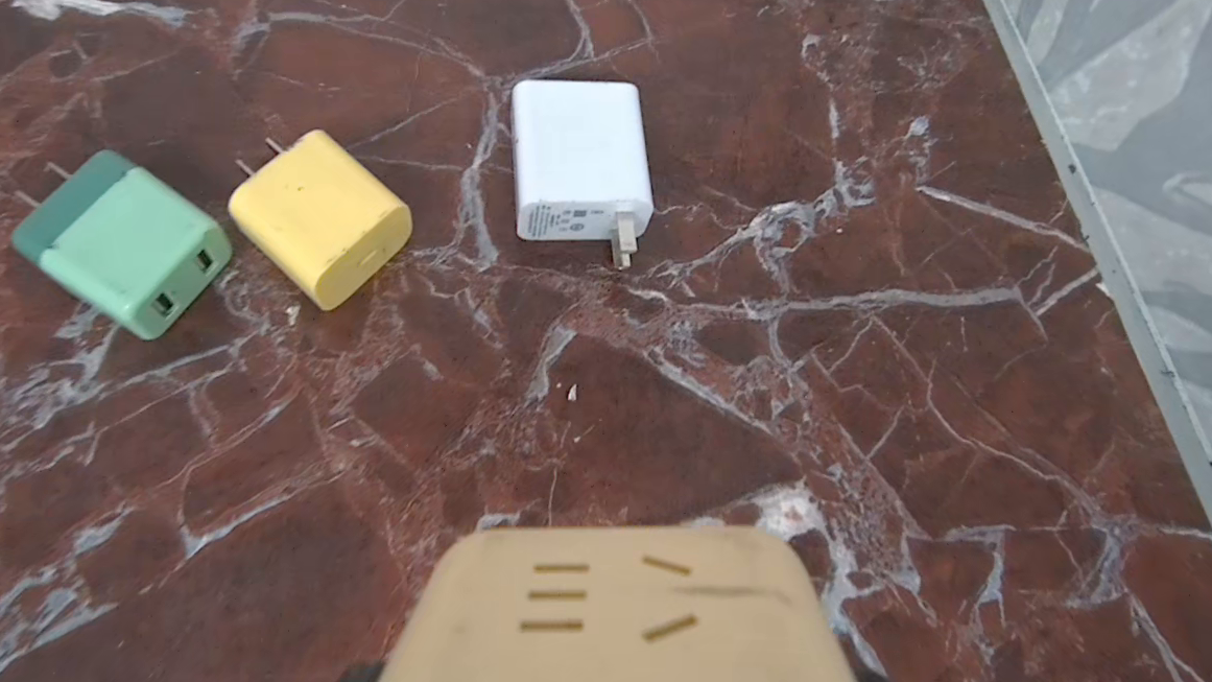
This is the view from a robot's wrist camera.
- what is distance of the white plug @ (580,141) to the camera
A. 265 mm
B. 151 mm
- A
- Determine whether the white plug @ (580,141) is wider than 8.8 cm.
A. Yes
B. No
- B
